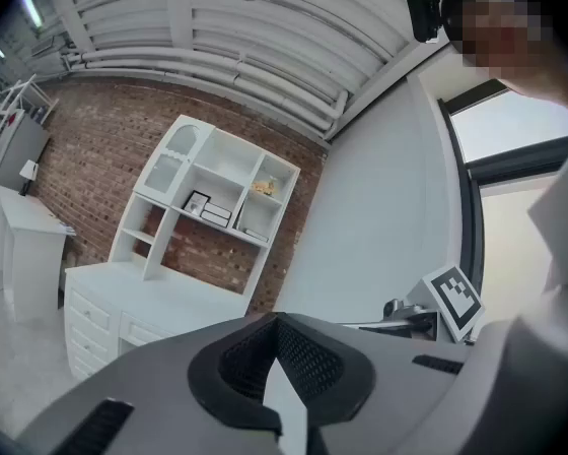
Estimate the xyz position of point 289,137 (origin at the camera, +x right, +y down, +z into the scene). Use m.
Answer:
(0.069, -0.990, 1.571)

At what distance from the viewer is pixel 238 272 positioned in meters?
1.257

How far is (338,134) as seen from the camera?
1.677 meters

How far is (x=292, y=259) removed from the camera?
1423 mm

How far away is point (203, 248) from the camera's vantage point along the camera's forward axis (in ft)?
3.851

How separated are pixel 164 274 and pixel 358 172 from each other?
1.676 metres

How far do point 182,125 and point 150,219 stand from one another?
0.801 meters

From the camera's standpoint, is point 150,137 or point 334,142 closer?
point 150,137

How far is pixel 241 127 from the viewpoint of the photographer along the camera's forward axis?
4.593 ft

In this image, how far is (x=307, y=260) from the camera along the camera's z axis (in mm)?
1193

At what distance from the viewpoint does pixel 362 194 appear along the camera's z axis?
947 mm

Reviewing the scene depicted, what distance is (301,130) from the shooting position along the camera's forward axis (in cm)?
161.8

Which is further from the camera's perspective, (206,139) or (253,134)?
(253,134)

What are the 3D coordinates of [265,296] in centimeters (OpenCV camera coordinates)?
(-16.7, 62.4, 131.0)

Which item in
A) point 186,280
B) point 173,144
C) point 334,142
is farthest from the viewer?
point 334,142

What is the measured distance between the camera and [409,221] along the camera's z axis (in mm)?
586

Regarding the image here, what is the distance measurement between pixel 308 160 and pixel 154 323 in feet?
5.990

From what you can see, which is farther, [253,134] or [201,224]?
[253,134]

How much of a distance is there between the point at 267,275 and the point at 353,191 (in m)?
0.994

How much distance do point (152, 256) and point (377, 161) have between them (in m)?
1.623

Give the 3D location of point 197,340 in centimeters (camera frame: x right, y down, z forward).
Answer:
(-4.2, 5.5, 5.7)

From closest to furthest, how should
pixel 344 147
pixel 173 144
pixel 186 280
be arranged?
pixel 173 144 < pixel 186 280 < pixel 344 147

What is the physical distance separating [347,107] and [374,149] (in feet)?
2.525
